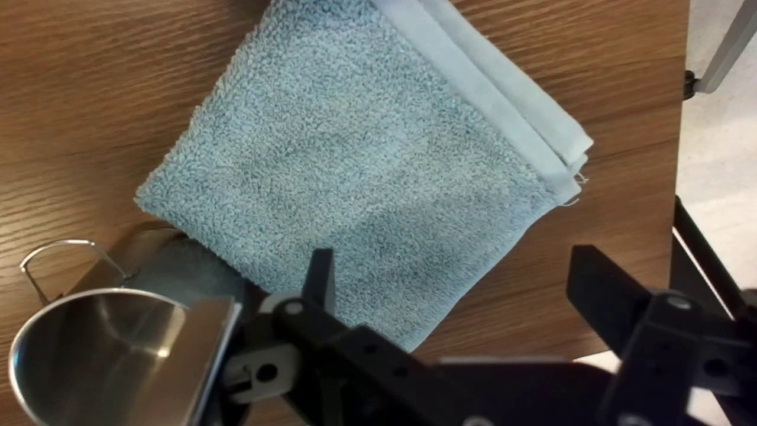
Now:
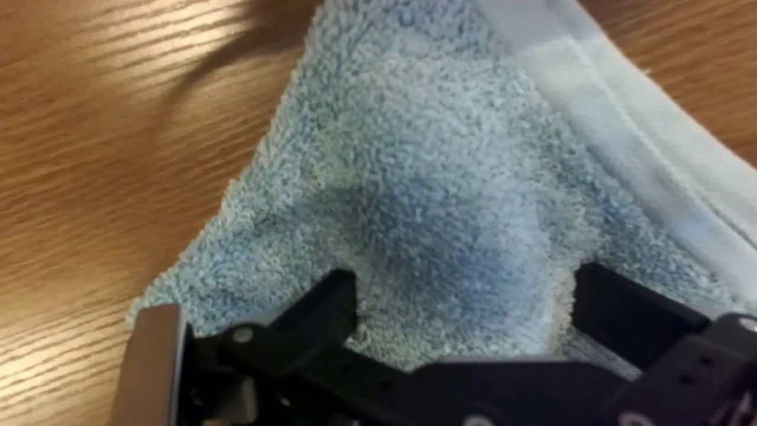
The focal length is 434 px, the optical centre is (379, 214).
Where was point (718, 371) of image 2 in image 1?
on the gripper
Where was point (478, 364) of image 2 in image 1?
on the gripper
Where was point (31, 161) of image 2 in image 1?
out of view
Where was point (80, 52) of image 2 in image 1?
out of view
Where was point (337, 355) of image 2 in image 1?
on the gripper
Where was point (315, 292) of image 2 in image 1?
on the gripper
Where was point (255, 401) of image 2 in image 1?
on the gripper
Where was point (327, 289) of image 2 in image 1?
on the gripper
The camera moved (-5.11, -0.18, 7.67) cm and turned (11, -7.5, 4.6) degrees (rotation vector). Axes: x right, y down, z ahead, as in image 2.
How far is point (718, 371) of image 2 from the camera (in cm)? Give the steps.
In image 1: it moves with the camera, so can't triangulate
Estimated depth ≈ 8.4 cm
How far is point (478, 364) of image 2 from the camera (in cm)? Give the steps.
In image 1: it moves with the camera, so can't triangulate
Estimated depth ≈ 9.8 cm
